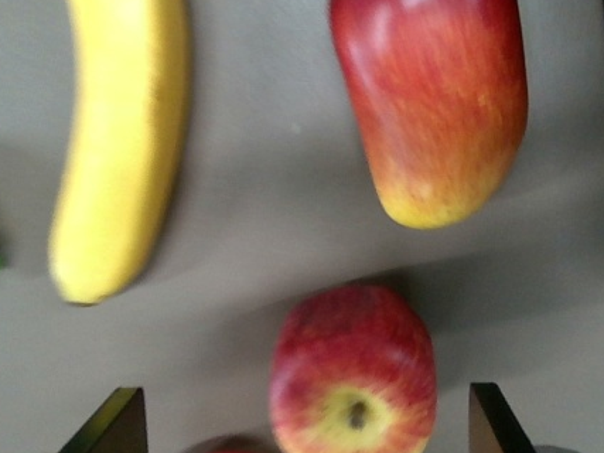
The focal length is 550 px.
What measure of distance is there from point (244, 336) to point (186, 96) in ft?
0.375

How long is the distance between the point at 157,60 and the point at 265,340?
0.137 m

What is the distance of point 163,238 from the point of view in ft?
0.840

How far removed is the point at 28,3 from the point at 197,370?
180mm

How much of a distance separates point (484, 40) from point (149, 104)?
12.0 centimetres

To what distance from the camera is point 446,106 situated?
17.1 cm

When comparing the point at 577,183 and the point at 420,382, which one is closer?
the point at 420,382

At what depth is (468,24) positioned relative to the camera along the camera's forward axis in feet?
0.525

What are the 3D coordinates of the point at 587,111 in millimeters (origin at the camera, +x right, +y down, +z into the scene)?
(118, -47, 215)

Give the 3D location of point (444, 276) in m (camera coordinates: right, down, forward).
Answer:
(0.065, 0.023, 0.245)

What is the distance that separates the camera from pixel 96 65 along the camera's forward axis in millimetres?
201

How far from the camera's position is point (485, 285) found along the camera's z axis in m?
0.244

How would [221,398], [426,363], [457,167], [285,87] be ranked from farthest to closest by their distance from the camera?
[221,398], [285,87], [426,363], [457,167]

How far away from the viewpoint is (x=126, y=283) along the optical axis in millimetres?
245

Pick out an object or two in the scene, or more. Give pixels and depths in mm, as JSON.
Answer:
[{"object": "apple", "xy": [352, 402], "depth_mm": 202}]

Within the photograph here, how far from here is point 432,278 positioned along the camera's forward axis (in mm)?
246

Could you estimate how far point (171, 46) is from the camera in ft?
0.673
